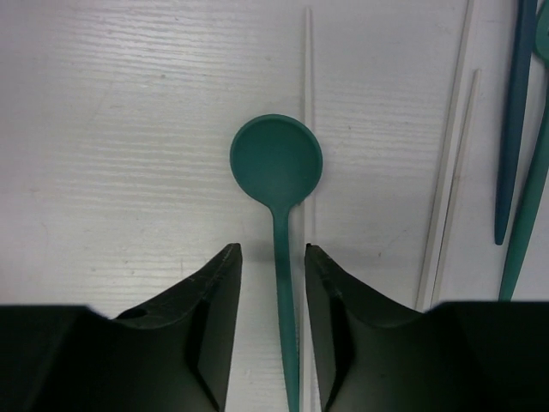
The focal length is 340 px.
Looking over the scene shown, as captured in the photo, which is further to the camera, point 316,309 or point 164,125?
point 164,125

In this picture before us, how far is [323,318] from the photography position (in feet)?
0.308

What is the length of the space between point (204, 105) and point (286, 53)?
0.144 feet

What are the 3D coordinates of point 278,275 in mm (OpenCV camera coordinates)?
(3, 35, 169)

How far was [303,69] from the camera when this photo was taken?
15.3 cm

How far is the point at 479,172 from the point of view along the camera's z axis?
16.7 cm

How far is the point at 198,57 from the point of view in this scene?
0.150m

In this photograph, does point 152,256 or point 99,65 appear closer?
point 99,65

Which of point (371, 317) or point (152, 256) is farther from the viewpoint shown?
point (152, 256)

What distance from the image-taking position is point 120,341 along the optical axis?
44 mm

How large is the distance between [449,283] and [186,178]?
14.8 cm

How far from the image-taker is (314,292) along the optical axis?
0.384 feet

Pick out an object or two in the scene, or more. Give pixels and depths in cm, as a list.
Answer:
- dark blue handle [513,129]: 15.9 cm
- white desk [129,129]: 15.6 cm
- teal handle [527,223]: 17.1 cm

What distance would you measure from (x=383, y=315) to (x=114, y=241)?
141 mm

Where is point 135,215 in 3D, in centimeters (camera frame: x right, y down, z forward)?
(-6.6, 0.5, 16.5)

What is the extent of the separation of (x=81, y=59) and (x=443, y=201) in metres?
0.183

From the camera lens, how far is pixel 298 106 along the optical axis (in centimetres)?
15.6

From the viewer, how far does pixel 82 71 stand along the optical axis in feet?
0.491
